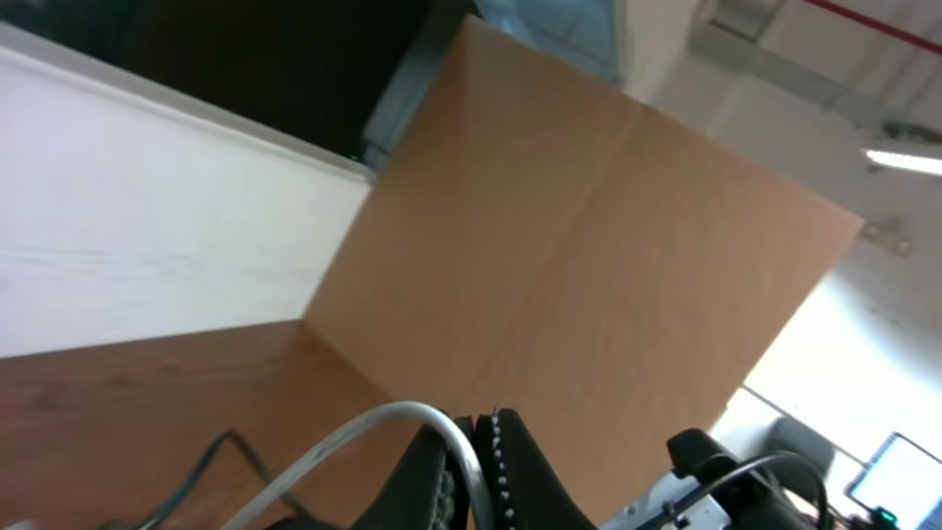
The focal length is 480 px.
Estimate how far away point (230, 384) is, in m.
0.78
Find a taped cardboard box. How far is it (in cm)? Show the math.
Pixel: (580, 265)
Edges: (382, 177), (742, 378)
Size in the image = √((742 − 382)² + (378 − 177)²) = 412 px
Actual size ≈ 79.9 cm
Depth = focal length × actual size ÷ size in the image = 480 × 79.9 ÷ 412 = 93.1 cm
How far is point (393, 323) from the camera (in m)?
1.04
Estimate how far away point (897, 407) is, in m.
2.98
